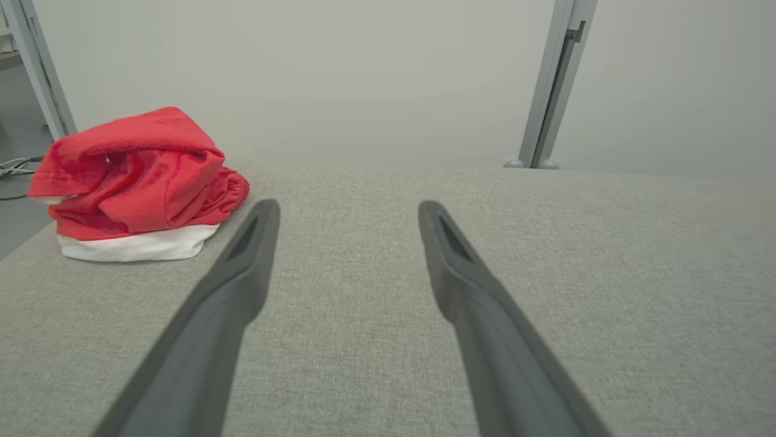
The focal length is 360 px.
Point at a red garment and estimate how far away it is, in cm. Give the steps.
Pixel: (146, 179)
Edges: (31, 187), (223, 161)
Size in the image = √((223 - 31)² + (187 - 161)²) = 194 px
True size ≈ 14.8 cm
Depth = focal length · true size / size in the image = 360 · 14.8 / 194 = 27.5 cm
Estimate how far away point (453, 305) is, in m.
0.077
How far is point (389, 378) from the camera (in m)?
0.206
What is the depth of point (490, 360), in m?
0.062
